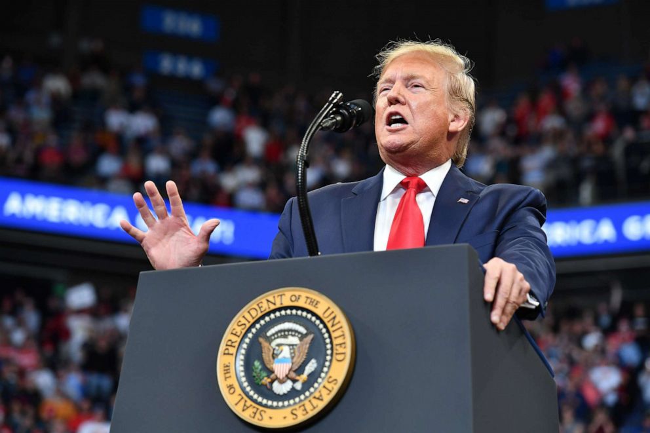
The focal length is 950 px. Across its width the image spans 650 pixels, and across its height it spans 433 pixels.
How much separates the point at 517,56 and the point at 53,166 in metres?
8.91

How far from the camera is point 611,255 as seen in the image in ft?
35.0

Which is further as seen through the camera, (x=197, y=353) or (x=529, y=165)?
(x=529, y=165)

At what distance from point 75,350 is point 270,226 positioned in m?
3.05

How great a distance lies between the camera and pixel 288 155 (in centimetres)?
1255

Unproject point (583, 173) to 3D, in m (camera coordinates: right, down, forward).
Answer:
(2.94, -0.49, 10.77)

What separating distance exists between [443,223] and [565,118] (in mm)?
10710

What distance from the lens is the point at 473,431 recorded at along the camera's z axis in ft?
4.35

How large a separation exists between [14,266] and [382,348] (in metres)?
10.6

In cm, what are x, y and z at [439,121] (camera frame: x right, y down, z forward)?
(25, -21, 206)

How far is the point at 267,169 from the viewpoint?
12.2 meters

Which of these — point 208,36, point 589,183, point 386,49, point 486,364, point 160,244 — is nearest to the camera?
point 486,364

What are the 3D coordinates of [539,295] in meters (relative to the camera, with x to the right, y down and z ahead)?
(0.36, 0.13, 1.61)

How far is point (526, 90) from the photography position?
14508 millimetres

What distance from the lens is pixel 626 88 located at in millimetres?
11977

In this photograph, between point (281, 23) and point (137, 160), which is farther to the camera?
point (281, 23)

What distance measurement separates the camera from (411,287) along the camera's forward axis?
143 cm

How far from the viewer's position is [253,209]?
11305 millimetres

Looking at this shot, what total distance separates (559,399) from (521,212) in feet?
21.6

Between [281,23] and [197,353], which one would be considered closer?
[197,353]

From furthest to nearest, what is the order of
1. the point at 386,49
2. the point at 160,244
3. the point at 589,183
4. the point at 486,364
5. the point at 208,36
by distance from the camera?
1. the point at 208,36
2. the point at 589,183
3. the point at 386,49
4. the point at 160,244
5. the point at 486,364

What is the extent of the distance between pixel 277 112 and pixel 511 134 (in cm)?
336

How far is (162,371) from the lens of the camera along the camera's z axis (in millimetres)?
1564
